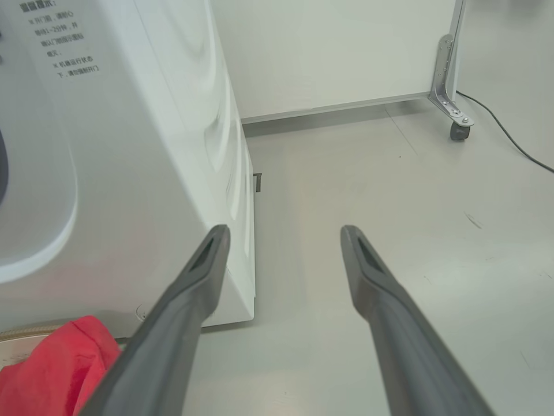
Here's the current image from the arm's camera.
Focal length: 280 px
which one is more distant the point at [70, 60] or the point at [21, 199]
the point at [21, 199]
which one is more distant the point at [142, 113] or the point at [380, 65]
the point at [380, 65]
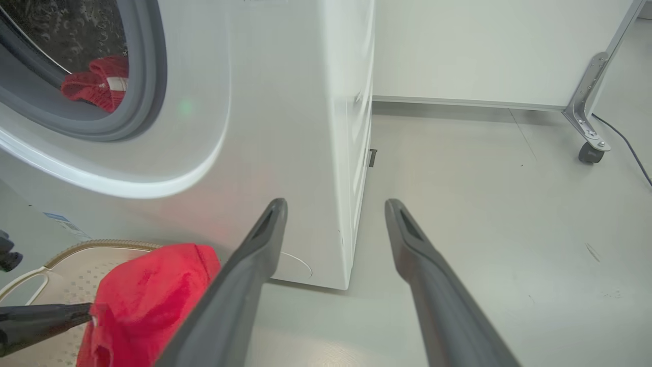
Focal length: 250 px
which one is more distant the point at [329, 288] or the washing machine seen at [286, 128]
the point at [329, 288]
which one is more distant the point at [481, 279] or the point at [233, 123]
the point at [481, 279]
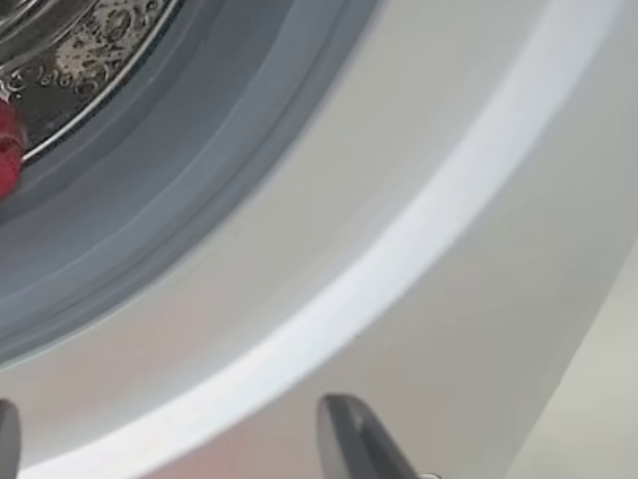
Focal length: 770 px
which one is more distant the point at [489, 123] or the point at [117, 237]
the point at [489, 123]
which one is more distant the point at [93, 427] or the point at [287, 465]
the point at [287, 465]
